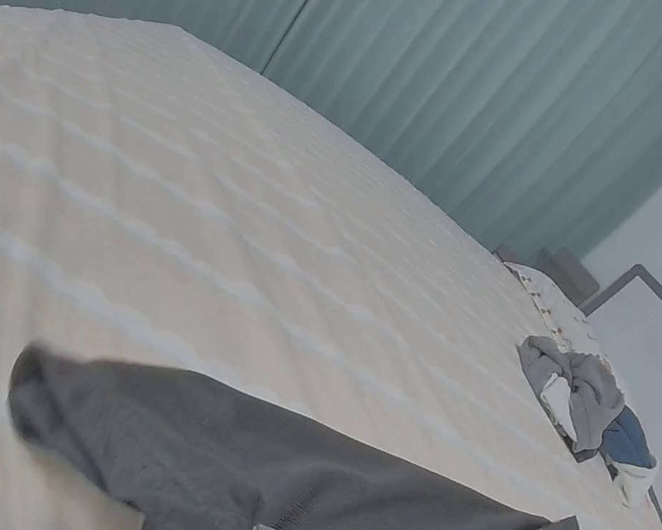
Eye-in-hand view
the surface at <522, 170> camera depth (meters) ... 1.633
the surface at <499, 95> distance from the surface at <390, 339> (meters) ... 1.504
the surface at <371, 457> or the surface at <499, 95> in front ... surface at <371, 457>
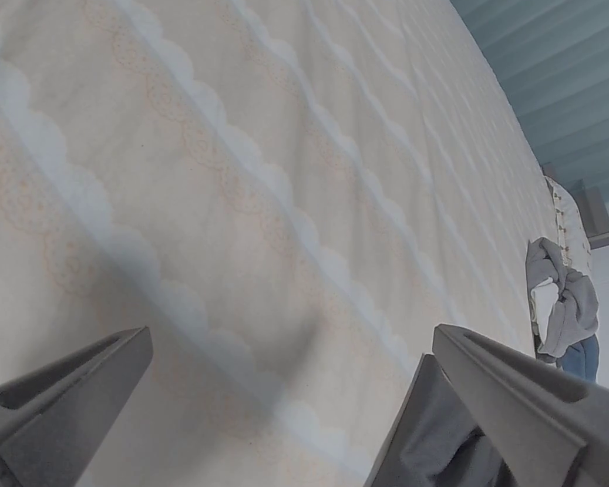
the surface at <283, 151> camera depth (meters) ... 0.165
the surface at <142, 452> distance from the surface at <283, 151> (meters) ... 0.155
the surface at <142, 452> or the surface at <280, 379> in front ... surface at <142, 452>
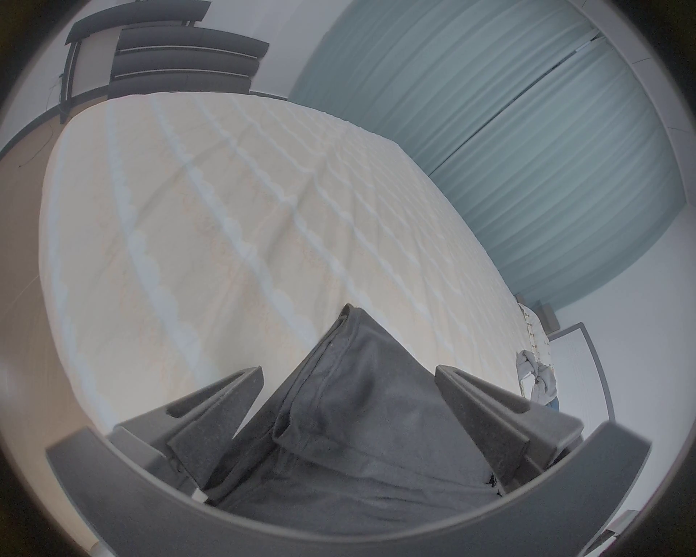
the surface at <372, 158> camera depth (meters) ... 0.497
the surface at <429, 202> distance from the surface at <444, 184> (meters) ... 0.894
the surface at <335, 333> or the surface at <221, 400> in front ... surface at <221, 400>
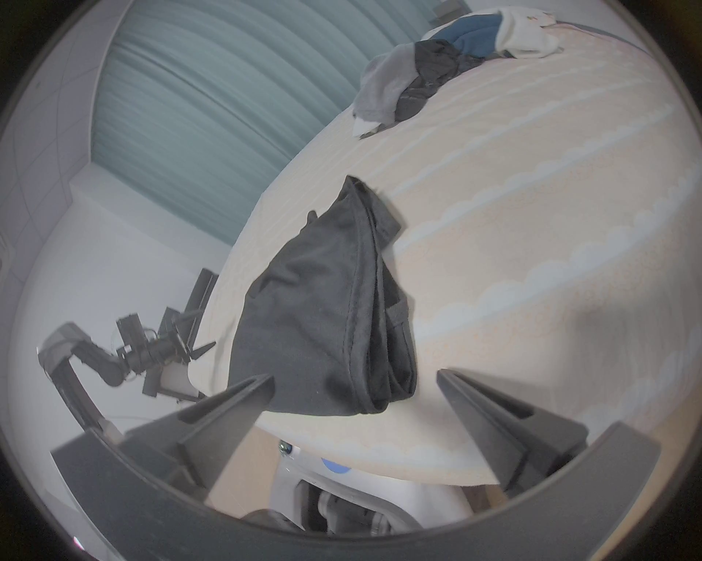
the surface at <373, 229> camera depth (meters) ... 0.162
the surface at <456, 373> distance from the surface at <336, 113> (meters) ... 1.696
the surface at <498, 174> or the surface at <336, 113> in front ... surface at <498, 174>
